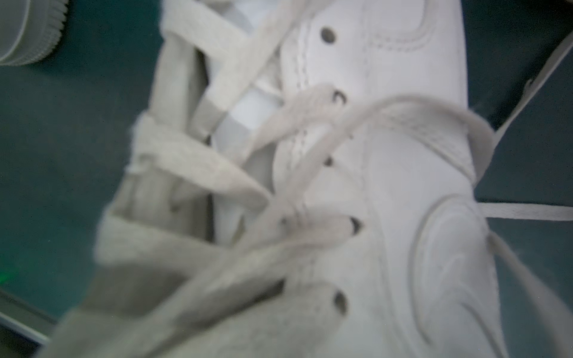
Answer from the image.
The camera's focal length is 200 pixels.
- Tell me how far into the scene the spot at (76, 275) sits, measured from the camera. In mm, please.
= 144
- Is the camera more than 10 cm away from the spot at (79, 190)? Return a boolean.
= true
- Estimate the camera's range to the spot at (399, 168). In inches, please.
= 2.6
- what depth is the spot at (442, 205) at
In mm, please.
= 69
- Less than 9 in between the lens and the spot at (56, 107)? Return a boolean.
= true
